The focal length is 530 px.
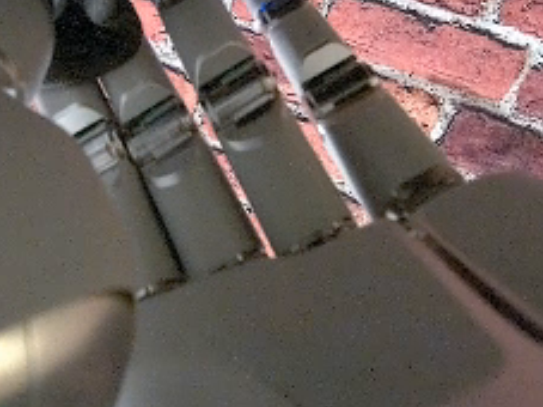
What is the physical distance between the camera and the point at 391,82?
0.559m

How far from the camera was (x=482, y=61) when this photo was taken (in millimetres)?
533

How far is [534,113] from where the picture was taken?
553 mm

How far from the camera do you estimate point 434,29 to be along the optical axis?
52.3 cm

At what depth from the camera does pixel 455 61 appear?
0.537 m
